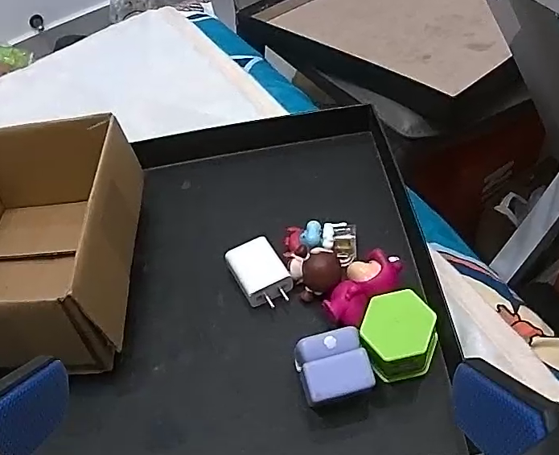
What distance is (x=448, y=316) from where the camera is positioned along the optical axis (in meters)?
0.410

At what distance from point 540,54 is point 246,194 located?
0.961ft

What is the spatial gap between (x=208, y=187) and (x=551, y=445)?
1.639 feet

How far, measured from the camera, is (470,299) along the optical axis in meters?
0.444

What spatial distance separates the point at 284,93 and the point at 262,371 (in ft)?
1.108

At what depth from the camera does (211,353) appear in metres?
0.442

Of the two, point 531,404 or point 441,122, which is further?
point 441,122

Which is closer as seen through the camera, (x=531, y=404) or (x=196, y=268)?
(x=531, y=404)

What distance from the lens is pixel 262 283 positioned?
1.494ft

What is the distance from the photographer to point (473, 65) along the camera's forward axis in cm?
68.1

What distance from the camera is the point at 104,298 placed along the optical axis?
0.405 m

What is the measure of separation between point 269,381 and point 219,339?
0.176 feet

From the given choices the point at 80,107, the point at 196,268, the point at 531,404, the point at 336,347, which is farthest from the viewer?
the point at 80,107

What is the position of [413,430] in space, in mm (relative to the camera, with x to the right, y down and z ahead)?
(92, 138, 386)

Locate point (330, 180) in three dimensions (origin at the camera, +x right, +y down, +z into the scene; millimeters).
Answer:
(46, -43, 548)

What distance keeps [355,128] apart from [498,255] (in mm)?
356

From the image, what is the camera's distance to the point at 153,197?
1.827 ft

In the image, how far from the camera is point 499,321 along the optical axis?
425 millimetres

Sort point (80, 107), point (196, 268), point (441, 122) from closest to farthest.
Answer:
point (196, 268) < point (441, 122) < point (80, 107)

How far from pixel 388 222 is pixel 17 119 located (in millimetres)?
462

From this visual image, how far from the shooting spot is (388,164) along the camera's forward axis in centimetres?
53.3

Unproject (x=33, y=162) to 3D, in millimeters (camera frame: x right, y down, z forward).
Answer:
(-226, -60, 518)
